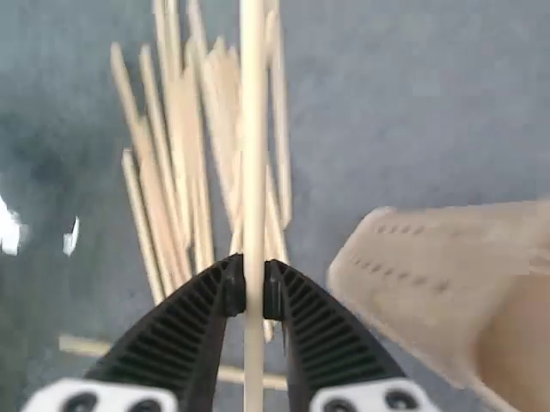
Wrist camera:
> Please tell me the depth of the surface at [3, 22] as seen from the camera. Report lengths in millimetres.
257 mm.
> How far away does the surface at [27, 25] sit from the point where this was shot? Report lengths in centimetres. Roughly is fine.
26 cm.
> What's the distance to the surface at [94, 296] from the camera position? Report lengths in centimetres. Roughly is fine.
26 cm.
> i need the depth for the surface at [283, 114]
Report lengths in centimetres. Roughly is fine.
29 cm.
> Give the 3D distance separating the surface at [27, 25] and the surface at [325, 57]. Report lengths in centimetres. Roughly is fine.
21 cm.
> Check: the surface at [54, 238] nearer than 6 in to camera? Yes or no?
No.
